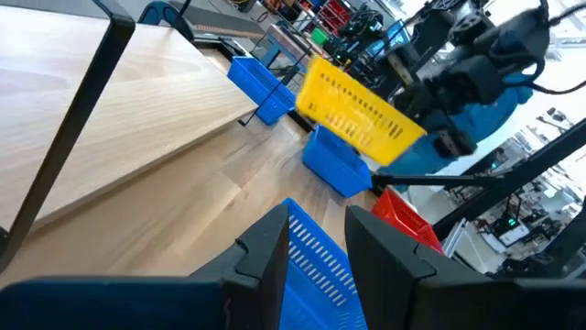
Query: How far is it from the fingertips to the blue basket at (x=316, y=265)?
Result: My estimate: 265 millimetres.
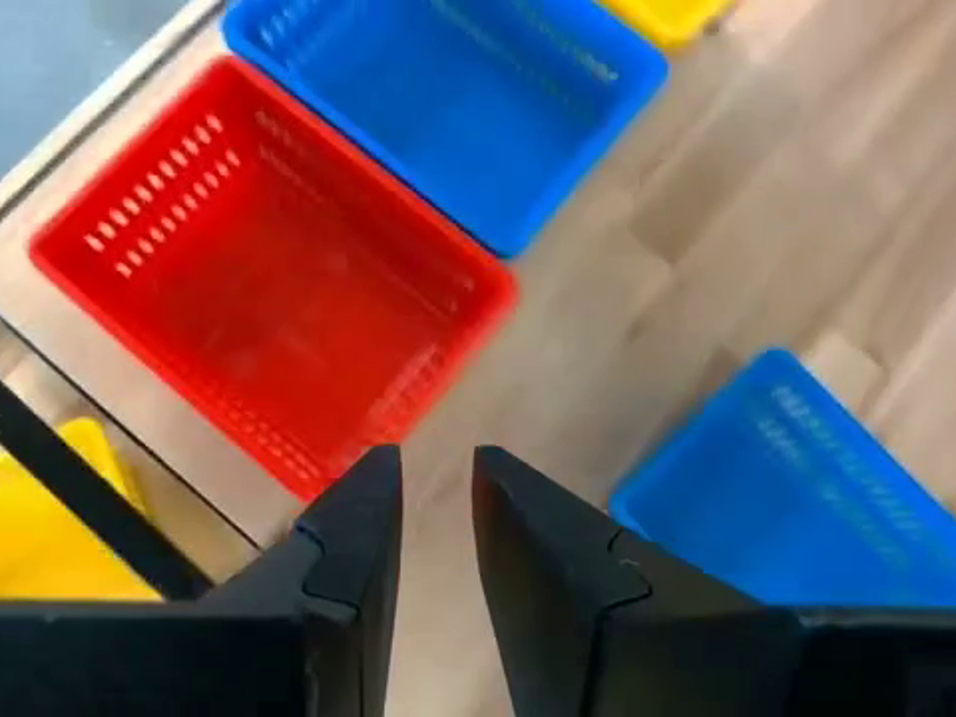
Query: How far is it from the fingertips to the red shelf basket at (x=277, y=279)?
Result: My estimate: 220 millimetres.
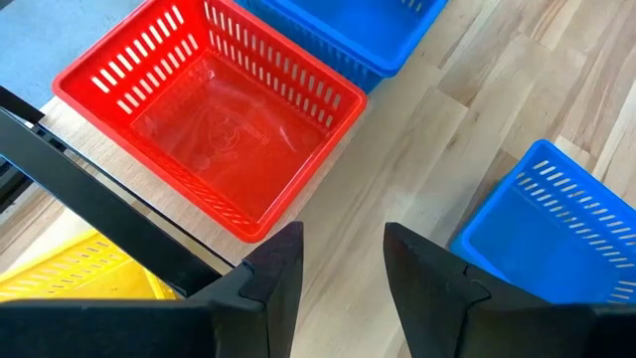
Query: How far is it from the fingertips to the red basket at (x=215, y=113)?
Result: My estimate: 185 millimetres.
